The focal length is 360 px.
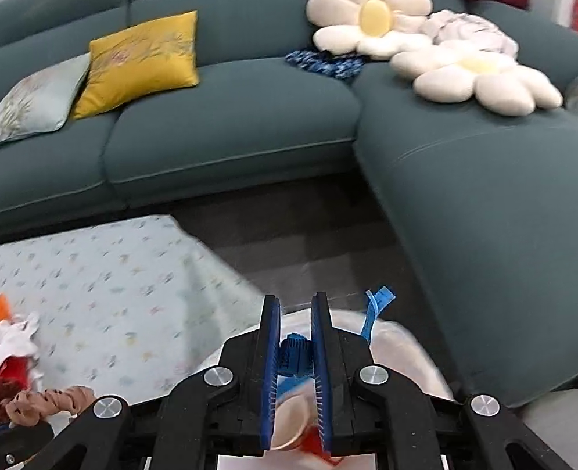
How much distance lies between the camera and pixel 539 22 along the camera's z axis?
0.978 metres

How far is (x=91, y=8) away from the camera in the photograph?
42.07 inches

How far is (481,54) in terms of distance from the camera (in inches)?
36.50

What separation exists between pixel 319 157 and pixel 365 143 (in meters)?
0.142

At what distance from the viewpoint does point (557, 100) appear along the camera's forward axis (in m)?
0.715

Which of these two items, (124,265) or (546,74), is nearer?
(124,265)

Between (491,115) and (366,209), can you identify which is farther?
(366,209)

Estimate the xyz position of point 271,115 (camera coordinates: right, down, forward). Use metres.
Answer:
(-0.045, -0.300, 0.878)

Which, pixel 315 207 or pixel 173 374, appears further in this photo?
pixel 315 207

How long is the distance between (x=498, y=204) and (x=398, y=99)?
424 millimetres

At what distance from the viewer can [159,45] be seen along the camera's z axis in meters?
0.968

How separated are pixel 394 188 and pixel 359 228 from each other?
409 millimetres

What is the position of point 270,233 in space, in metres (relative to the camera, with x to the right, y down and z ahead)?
(-0.057, -0.005, 1.118)

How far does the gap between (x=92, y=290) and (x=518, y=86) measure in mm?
968

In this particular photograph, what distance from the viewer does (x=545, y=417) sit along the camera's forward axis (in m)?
0.409

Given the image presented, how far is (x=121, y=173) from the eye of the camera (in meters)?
0.855

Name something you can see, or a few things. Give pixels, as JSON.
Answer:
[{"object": "thin blue ribbon", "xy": [376, 301]}]

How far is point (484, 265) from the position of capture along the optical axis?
494 millimetres
